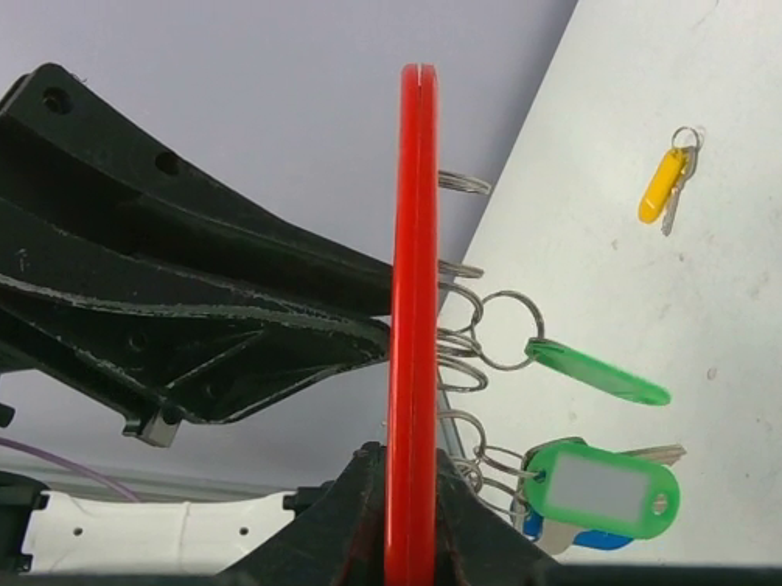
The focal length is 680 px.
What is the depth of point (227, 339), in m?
0.199
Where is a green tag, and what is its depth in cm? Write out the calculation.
Position in the image: (602, 490)
Opposite edges: (541, 475), (677, 509)
Span in the image = √((677 − 541)² + (509 − 475)²) = 140 px
Actual span ≈ 3.9 cm
Distance = focal length × actual span / span in the image = 680 × 3.9 / 140 = 18.9 cm
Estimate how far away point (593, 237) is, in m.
0.485
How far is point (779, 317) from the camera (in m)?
0.319
